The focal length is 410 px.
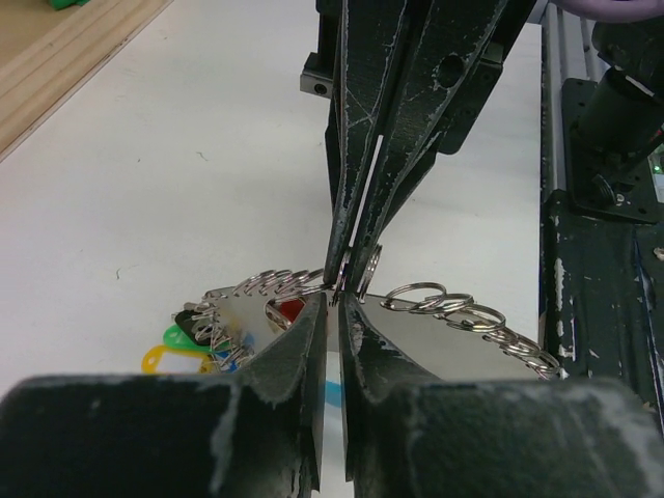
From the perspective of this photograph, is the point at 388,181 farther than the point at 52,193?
No

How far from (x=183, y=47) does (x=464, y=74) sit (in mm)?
477

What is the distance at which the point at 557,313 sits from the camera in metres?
0.288

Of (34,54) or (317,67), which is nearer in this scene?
(317,67)

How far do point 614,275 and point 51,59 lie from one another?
0.548m

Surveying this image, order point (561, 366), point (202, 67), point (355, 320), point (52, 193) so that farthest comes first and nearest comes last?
point (202, 67)
point (52, 193)
point (561, 366)
point (355, 320)

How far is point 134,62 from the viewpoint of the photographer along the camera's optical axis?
1.539ft

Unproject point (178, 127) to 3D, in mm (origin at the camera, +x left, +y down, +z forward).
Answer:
(160, -121, 403)

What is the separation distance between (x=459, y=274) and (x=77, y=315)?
278mm

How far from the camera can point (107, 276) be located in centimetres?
30.1

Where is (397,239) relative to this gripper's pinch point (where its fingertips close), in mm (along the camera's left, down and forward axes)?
(-50, -26, 176)

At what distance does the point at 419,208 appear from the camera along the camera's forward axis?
0.345 m

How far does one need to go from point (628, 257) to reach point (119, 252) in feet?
1.306

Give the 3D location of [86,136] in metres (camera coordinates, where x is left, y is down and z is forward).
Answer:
(0.247, -0.110, 0.393)

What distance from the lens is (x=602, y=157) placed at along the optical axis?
14.44 inches

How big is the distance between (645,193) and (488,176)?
0.430 ft

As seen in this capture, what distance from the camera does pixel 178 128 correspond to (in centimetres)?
40.2

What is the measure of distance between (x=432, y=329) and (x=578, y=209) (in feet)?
0.878

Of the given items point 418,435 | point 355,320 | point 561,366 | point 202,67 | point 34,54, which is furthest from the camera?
point 202,67

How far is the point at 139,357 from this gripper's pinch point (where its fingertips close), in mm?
182

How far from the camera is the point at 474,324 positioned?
131 mm

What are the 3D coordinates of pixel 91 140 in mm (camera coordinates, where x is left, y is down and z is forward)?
(240, -105, 390)

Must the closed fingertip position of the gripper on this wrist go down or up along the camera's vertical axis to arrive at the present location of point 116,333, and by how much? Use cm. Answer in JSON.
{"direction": "down", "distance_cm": 3.9}

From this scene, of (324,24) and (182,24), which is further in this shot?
(182,24)

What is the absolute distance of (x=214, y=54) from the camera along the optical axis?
48.1cm

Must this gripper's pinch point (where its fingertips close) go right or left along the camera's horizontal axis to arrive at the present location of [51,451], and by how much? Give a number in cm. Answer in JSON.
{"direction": "left", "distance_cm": 1.9}

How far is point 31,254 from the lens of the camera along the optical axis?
31.2 cm
